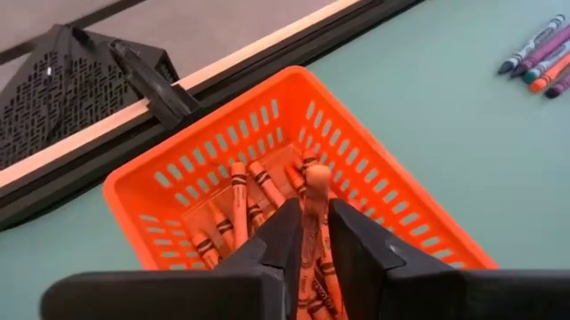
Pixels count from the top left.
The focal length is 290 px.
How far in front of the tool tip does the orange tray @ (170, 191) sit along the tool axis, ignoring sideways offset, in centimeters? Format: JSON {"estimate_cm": 5}
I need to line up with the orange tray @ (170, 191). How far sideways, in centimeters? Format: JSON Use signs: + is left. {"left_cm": 7}
